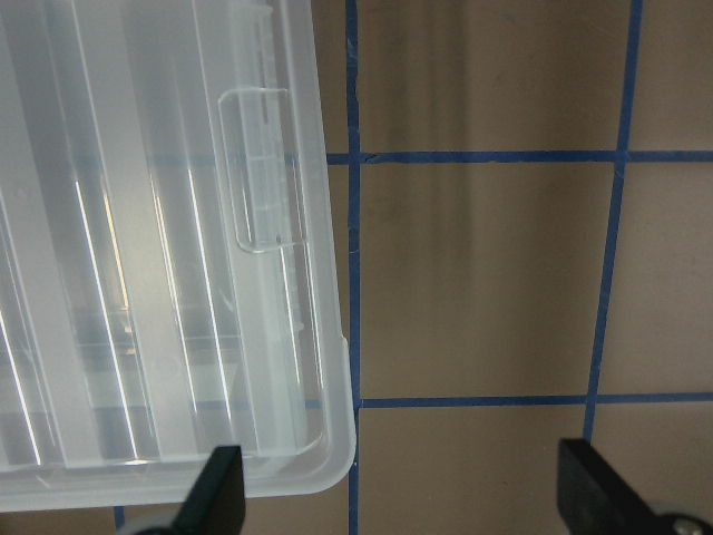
Q: Which of these two is further from the camera: the spot at pixel (x=459, y=137), the spot at pixel (x=423, y=461)?
A: The more distant is the spot at pixel (x=423, y=461).
Q: Range to the spot at pixel (x=545, y=60)?
A: Depth: 434 mm.
Q: Along the viewing direction, how far away is the spot at pixel (x=421, y=348)?
A: About 498 mm from the camera.
Q: Which sits closer to the camera, the spot at pixel (x=433, y=454) or the spot at pixel (x=598, y=127), in this frame?
A: the spot at pixel (x=598, y=127)
Q: Please verify whether the lens is less than 600 mm from the spot at pixel (x=341, y=385).
A: Yes.
